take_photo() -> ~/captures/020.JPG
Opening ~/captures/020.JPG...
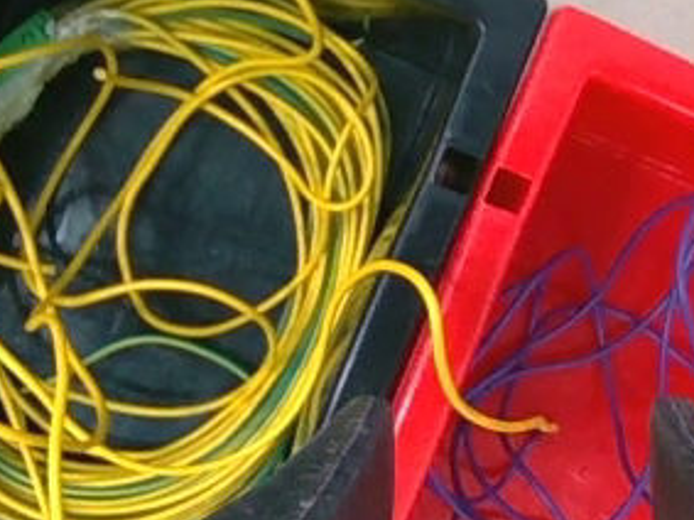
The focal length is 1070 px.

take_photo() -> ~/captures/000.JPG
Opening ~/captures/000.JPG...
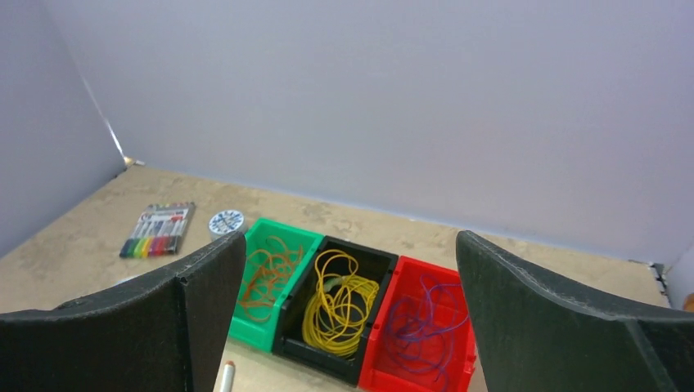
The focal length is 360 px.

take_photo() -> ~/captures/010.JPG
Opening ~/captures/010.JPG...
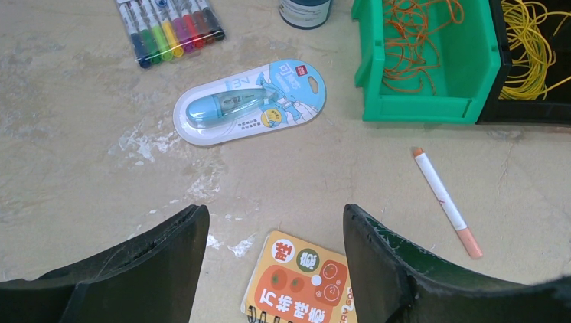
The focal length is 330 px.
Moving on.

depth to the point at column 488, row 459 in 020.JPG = 26.7 cm
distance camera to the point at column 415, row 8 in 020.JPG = 19.8 cm
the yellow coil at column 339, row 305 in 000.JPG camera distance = 51.0 cm
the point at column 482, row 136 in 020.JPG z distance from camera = 19.0 cm
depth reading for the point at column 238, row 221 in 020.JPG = 26.6 cm
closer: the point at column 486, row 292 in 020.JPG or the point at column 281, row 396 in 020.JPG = the point at column 486, row 292 in 020.JPG
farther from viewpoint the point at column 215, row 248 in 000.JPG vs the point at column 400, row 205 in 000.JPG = the point at column 400, row 205 in 000.JPG
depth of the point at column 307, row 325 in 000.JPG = 49.9 cm
